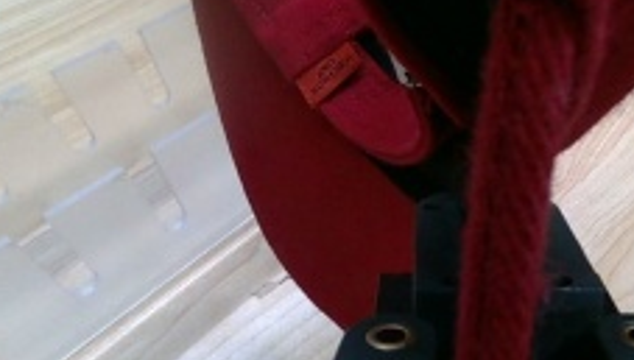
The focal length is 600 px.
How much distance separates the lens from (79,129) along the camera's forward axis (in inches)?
10.69

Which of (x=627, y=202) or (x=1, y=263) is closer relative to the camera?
(x=1, y=263)

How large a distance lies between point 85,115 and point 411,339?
22.7 cm

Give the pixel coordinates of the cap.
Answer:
[291, 193]

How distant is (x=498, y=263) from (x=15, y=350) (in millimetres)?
207

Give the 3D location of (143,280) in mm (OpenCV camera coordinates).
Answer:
(-66, 40, 250)

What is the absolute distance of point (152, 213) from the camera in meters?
0.234

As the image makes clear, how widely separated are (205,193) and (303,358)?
0.247ft

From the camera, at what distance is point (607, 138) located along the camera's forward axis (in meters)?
0.294

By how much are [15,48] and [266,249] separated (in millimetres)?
219

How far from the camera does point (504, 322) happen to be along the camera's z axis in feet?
0.200

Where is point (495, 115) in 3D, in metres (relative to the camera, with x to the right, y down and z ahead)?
(0.017, -0.006, 0.056)

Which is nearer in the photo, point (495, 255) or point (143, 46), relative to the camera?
point (495, 255)

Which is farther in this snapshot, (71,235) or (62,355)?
(62,355)

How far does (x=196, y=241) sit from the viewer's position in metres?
0.261

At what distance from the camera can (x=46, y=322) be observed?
225 millimetres

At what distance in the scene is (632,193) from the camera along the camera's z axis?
26.8 centimetres

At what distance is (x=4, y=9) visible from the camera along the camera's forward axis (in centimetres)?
41.7
